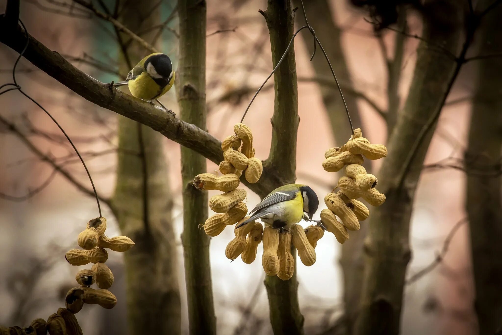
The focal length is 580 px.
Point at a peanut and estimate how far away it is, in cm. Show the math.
Location: (285, 256)
Edge pixels: (284, 230), (286, 279)
Apparent size = √((286 − 284)² + (279 − 230)²) = 49 px
True size ≈ 5.9 cm
Distance = focal length × true size / apparent size = 580 × 5.9 / 49 = 69.8 cm
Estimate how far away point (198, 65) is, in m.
0.90
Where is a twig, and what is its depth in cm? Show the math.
Location: (439, 255)
Edge pixels: (409, 284), (466, 218)
Apparent size = √((466 − 409)² + (284 − 218)²) = 87 px
True size ≈ 18.4 cm
Distance = focal length × true size / apparent size = 580 × 18.4 / 87 = 122.7 cm
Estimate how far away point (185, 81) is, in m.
0.90
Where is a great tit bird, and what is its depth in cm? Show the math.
Location: (285, 206)
Edge pixels: (236, 227), (316, 196)
Apparent size = √((316 − 236)² + (227 − 196)²) = 86 px
True size ≈ 10.2 cm
Distance = focal length × true size / apparent size = 580 × 10.2 / 86 = 68.8 cm
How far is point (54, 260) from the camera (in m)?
1.27
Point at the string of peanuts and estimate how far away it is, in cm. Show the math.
Location: (239, 210)
Edge pixels: (221, 144), (290, 276)
Apparent size = √((290 − 221)² + (276 − 144)²) = 149 px
True size ≈ 17.8 cm
Distance = focal length × true size / apparent size = 580 × 17.8 / 149 = 69.3 cm
